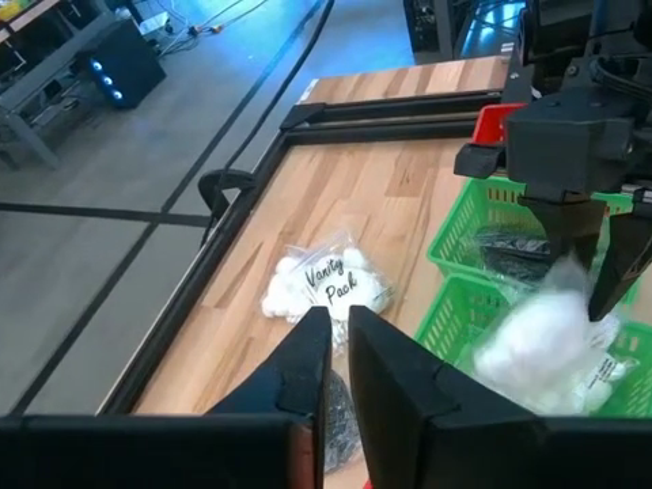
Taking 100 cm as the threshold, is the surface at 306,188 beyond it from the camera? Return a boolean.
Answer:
False
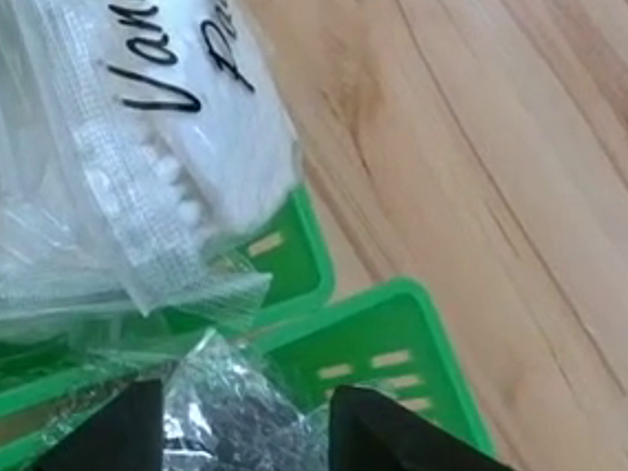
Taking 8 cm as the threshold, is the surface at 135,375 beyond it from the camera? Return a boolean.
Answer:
True
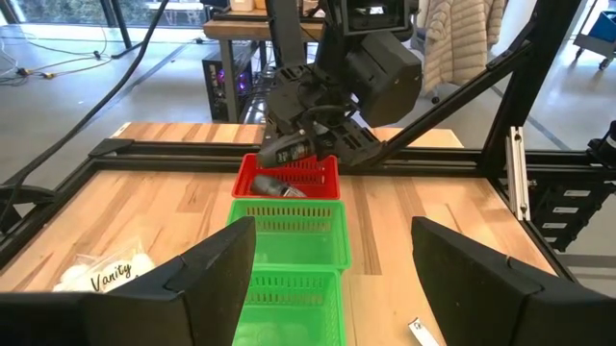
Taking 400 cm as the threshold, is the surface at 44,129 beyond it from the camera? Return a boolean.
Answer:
False
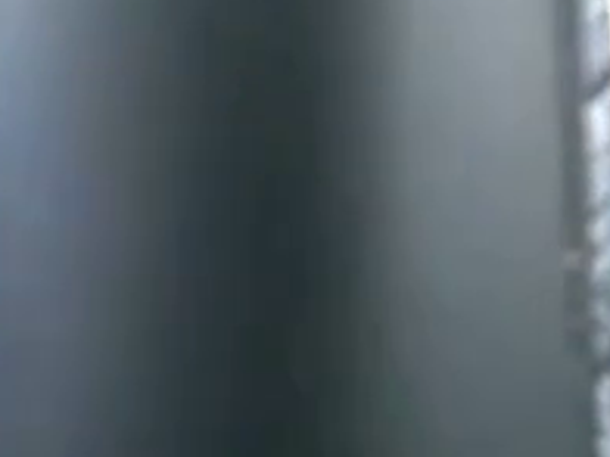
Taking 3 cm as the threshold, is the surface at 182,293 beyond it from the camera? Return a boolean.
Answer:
True
